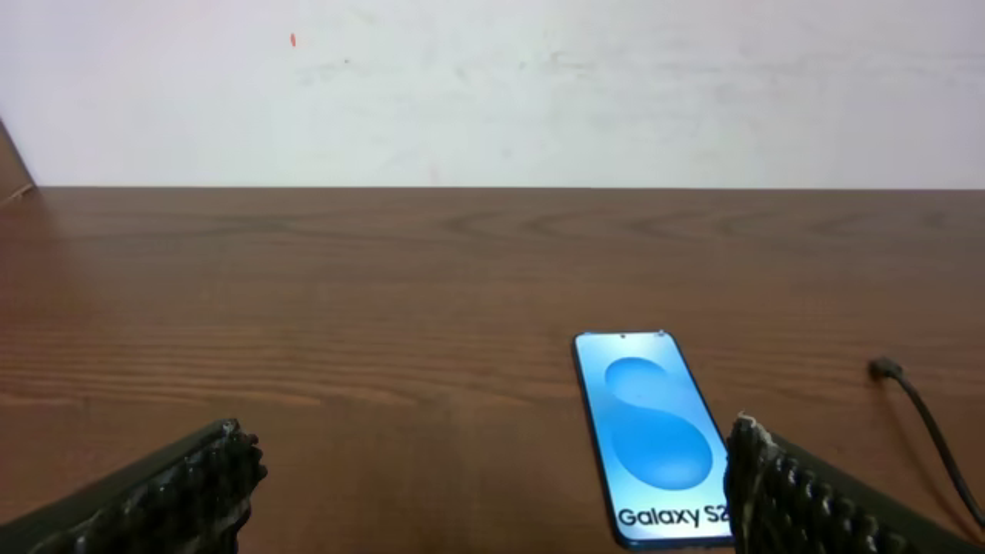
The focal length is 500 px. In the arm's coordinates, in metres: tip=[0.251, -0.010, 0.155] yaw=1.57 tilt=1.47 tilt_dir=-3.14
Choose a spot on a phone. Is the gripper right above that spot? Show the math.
Phone: pixel (654, 431)
Going straight down, the gripper lands: below the image
Error right in the image ≈ 0.093 m
Error up in the image ≈ 0.138 m
Image right, in the arm's axes = (cos(yaw), sin(yaw)) = (cos(1.57), sin(1.57)) = (0.001, 1.000)
Image up, in the arm's axes = (-sin(yaw), cos(yaw)) = (-1.000, 0.001)
Move = error right · image right + error up · image up = 0.093 · (0.001, 1.000) + 0.138 · (-1.000, 0.001) = (-0.138, 0.093) m
New position = tip + move = (0.251, -0.010) + (-0.138, 0.093) = (0.113, 0.083) m
Distance to move = √((-0.138)² + 0.093²) = 0.166 m
Lined up (within 0.02 m)? 0.166 ≥ 0.02, so no
